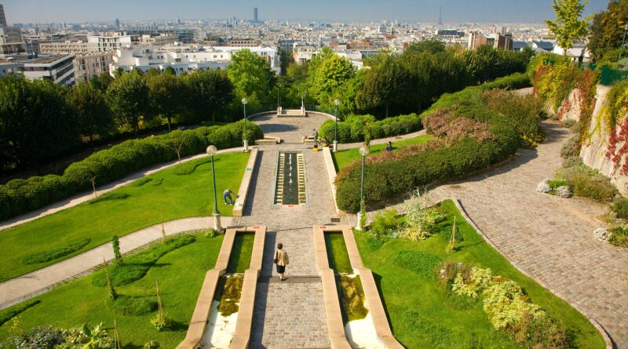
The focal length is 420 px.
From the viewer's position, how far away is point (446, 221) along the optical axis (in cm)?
1822

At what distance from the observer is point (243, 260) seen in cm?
1650

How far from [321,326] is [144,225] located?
10859mm

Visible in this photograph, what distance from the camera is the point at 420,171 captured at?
70.6ft

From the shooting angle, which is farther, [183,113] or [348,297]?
[183,113]

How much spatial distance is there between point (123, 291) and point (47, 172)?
67.6 ft

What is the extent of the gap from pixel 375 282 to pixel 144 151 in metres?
19.5

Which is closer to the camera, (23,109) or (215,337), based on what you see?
(215,337)

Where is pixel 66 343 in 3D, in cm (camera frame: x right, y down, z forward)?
(-652, 444, 1096)

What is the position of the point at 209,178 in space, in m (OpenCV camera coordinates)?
(-6.28, 0.24, 25.17)

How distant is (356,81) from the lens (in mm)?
42500

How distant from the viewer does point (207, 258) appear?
16.2 metres

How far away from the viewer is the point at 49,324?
40.1 feet

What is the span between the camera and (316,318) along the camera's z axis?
12977 millimetres

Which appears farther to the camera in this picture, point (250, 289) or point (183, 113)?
point (183, 113)

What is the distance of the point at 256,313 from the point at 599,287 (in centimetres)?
1102

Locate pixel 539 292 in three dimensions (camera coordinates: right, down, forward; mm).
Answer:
(7085, 3721, 13078)

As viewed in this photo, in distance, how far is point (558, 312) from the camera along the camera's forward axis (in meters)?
12.1

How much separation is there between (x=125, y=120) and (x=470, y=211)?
32374 millimetres

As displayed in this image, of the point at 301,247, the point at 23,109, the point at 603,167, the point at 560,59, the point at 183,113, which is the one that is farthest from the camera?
the point at 183,113

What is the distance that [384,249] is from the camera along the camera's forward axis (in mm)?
16938

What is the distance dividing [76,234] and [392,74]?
101ft

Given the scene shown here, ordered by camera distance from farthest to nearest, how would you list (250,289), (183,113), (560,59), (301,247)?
(183,113)
(560,59)
(301,247)
(250,289)
